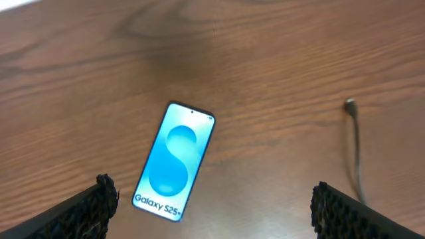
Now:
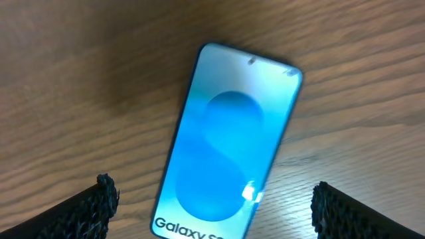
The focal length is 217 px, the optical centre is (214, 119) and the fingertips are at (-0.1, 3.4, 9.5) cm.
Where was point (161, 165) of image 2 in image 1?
[143, 164]
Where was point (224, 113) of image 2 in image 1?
[177, 136]
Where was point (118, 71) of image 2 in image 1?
[127, 113]
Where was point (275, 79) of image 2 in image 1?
[202, 120]
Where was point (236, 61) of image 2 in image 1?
[185, 111]
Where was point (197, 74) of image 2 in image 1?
[166, 117]
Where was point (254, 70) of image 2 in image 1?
[193, 115]
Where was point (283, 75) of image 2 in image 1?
[206, 118]
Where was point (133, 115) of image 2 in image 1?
[132, 136]
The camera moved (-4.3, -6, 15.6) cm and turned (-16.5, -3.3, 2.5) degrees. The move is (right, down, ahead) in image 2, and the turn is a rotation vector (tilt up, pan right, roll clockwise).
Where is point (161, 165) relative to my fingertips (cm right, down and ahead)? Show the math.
Same point in image 1: (143, 164)
Lens distortion: small
With the camera's turn undone = (143, 164) rotated by (16.5, 3.3, -2.5) degrees = (158, 103)
Shift in y = 103 - 165 = -62 px
Pixels from centre = 103 - 119 = -16 px
Depth = (focal length * move down - pixels from centre * move ahead) / shift = (217 * (-6) - (-16) * 15.6) / (-62) = (-1302 - (-249.6)) / (-62) = -1052.4 / (-62) = 17.0 cm
Right of the camera = (x - centre x) * depth / focal length = (161 - 214) * 17.0 / 217 = -4.2 cm
Down from the camera = (y - centre y) * depth / focal length = (165 - 119) * 17.0 / 217 = 3.6 cm
From the fingertips = (right, down, depth) - fingertips = (-4.2, 3.6, 17.0) - (-0.1, 3.4, 9.5) = (-4.1, 0.2, 7.5) cm
Between the fingers? no
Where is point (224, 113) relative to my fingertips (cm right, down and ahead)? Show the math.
Same point in image 1: (177, 136)
Lens distortion: small
With the camera's turn undone = (177, 136) rotated by (16.5, 3.3, -2.5) degrees = (189, 74)
Shift in y = 74 - 113 = -39 px
Pixels from centre = 74 - 119 = -45 px
Depth = (focal length * move down - pixels from centre * move ahead) / shift = (217 * (-6) - (-45) * 15.6) / (-39) = (-1302 - (-702)) / (-39) = -600 / (-39) = 15.4 cm
Right of the camera = (x - centre x) * depth / focal length = (224 - 214) * 15.4 / 217 = 0.7 cm
Down from the camera = (y - centre y) * depth / focal length = (113 - 119) * 15.4 / 217 = -0.4 cm
From the fingertips = (right, down, depth) - fingertips = (0.7, -0.4, 15.4) - (-0.1, 3.4, 9.5) = (0.8, -3.8, 5.9) cm
Between the fingers? no
